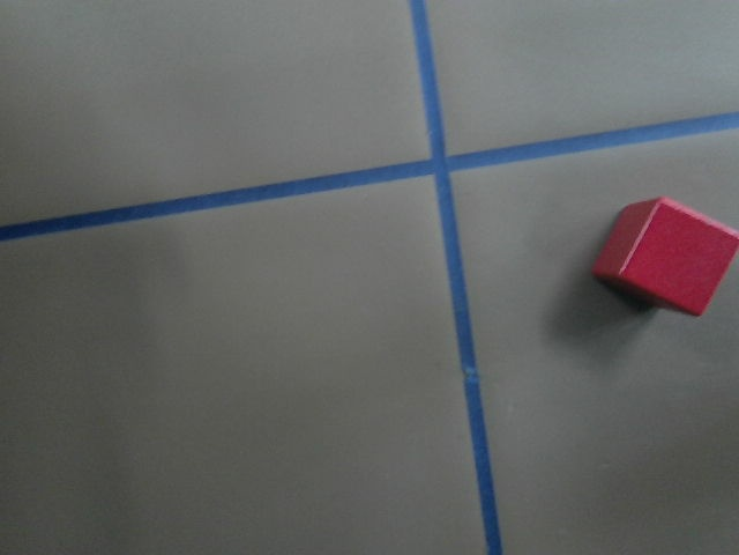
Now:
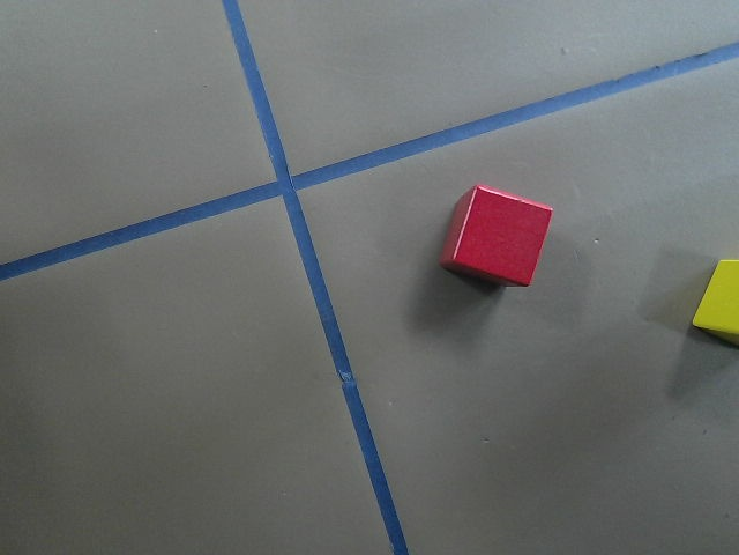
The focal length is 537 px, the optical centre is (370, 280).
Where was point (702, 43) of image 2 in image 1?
out of view
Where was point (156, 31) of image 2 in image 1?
out of view
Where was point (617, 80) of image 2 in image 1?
out of view
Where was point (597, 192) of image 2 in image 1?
out of view
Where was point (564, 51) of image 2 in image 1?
out of view
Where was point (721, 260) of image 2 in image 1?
out of view
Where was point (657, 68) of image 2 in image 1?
out of view
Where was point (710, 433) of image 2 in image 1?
out of view
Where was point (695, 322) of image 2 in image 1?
out of view
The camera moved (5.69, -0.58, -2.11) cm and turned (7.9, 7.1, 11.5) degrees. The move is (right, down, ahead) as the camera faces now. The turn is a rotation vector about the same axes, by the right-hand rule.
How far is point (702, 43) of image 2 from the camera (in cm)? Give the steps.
Match in image 1: out of view, so can't triangulate
Estimated depth ≈ 36.6 cm
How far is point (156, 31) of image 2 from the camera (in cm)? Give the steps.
Match in image 1: out of view, so can't triangulate
Estimated depth ≈ 35.3 cm
